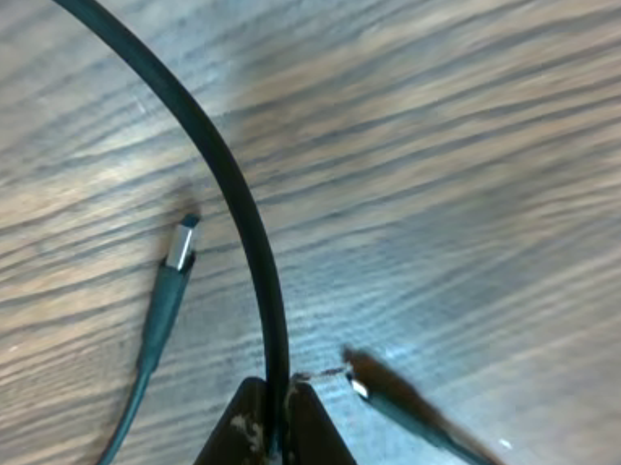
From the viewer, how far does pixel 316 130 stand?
146mm

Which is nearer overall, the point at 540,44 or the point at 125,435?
the point at 540,44

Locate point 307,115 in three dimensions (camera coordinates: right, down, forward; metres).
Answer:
(-0.001, -0.032, 0.144)

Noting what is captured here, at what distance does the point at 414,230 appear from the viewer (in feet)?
0.515

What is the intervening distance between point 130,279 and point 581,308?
0.458ft

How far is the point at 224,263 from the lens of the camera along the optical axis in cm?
15.7

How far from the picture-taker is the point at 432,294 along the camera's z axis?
0.164 meters

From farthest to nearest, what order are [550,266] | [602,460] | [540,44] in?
[602,460] > [550,266] > [540,44]

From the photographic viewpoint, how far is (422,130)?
14.8 centimetres

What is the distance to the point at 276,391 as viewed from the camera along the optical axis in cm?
8.8

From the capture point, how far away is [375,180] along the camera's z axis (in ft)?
0.497

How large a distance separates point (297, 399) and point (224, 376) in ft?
0.303

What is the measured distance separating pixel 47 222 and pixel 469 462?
0.159 meters

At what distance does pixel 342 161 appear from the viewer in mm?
149

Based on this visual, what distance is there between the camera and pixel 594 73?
14.5 cm

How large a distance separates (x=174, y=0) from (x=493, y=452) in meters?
0.175

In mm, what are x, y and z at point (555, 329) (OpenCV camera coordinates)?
(77, 31, 170)

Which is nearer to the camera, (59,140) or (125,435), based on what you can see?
(59,140)

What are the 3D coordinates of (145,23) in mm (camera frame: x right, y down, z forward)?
(-43, -55, 134)

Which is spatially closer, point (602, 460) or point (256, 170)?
point (256, 170)

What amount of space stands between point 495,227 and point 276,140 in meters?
0.069

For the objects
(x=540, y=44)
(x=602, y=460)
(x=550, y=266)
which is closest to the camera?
(x=540, y=44)

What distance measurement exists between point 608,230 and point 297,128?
0.098 meters
